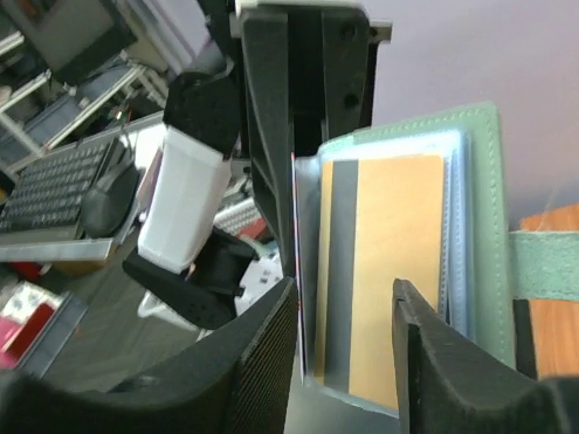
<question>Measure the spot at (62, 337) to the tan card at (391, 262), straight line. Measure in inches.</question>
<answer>145.7 inches</answer>
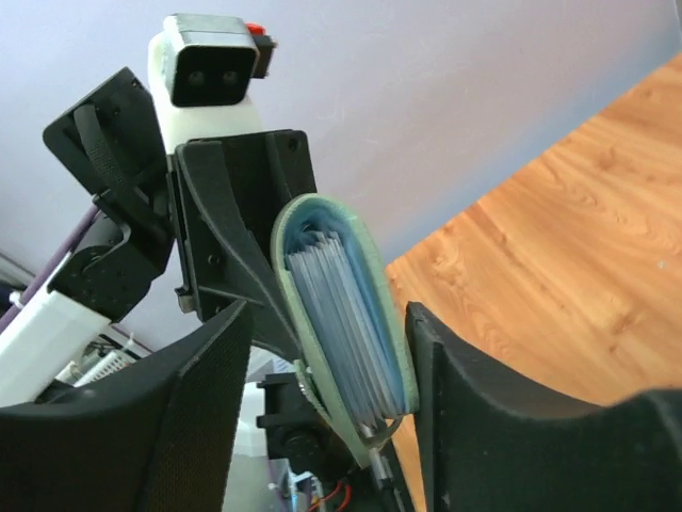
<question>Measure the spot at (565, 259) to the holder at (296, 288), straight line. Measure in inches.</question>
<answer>19.8 inches</answer>
